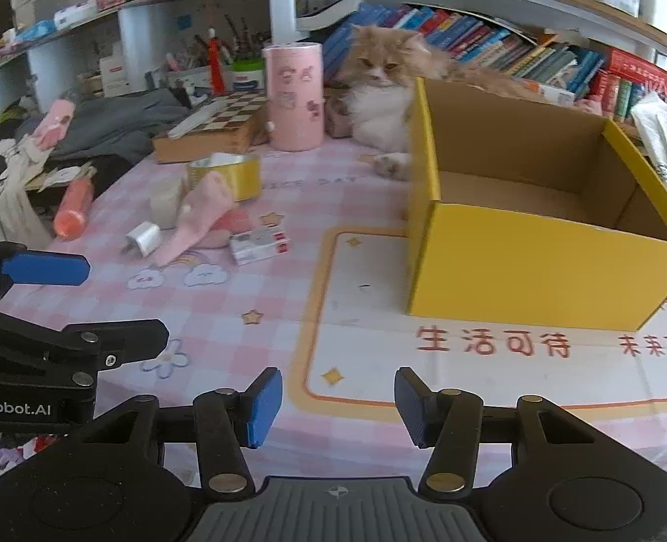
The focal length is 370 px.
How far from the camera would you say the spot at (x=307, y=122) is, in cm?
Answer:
Close to 52 centimetres.
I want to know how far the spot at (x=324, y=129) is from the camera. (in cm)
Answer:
Maybe 60 centimetres.
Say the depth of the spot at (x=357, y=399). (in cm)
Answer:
The camera is 24 centimetres from the spot at (x=357, y=399).
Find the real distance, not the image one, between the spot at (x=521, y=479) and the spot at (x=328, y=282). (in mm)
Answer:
Straight line: 275 millimetres.
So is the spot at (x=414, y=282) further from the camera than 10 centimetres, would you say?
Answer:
Yes.
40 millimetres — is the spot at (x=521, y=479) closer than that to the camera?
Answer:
No.
